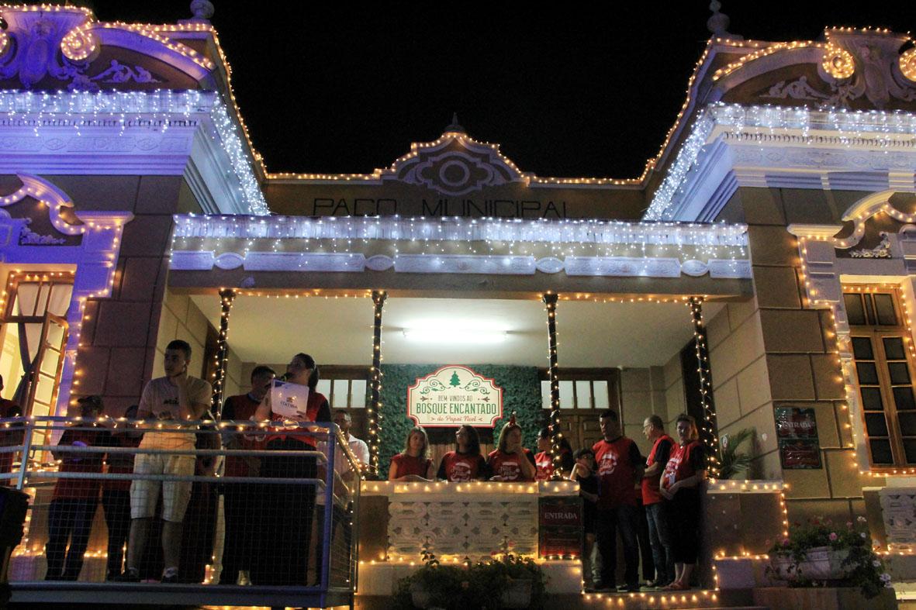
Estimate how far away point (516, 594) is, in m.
7.09
